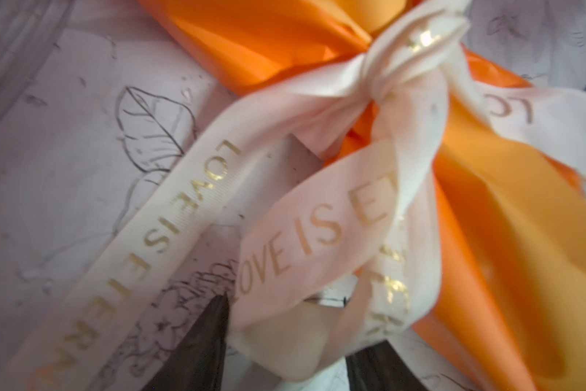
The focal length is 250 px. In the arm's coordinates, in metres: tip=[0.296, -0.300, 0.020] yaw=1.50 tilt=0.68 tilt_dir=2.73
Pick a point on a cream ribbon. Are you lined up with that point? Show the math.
Cream ribbon: pixel (398, 60)
Where the gripper would land, going straight down: (275, 304)
Gap right in the picture ≈ 0.019 m
Gap up in the picture ≈ 0.073 m
Picture right, in the arm's axes = (cos(yaw), sin(yaw)) = (cos(1.50), sin(1.50)) = (0.071, 0.997)
Picture up, in the arm's axes = (-sin(yaw), cos(yaw)) = (-0.997, 0.071)
Move = gap right × picture right + gap up × picture up = 0.019 × (0.071, 0.997) + 0.073 × (-0.997, 0.071) = (-0.071, 0.024) m
Target = tip + move = (0.296, -0.300) + (-0.071, 0.024) = (0.225, -0.276) m
Distance to move = √((-0.071)² + 0.024²) = 0.075 m
Lined up (within 0.02 m)? 0.075 ≥ 0.02, so no
